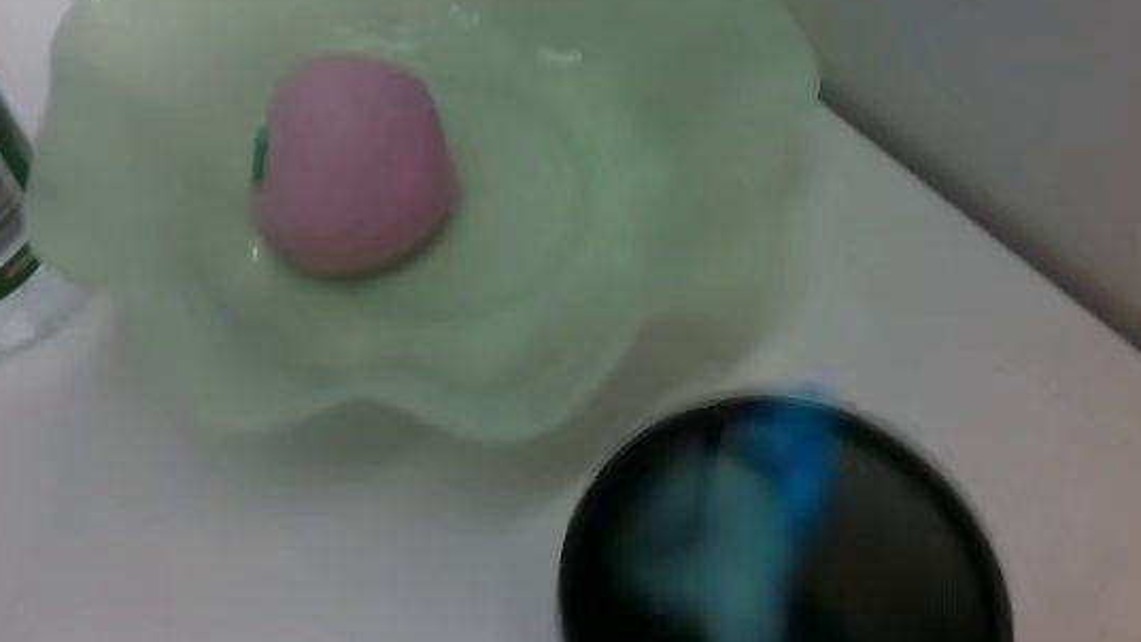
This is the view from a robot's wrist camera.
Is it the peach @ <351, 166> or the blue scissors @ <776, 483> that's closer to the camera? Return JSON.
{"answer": "blue scissors"}
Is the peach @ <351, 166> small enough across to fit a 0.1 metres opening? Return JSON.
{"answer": true}
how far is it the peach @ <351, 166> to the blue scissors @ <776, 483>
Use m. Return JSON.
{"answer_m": 0.154}
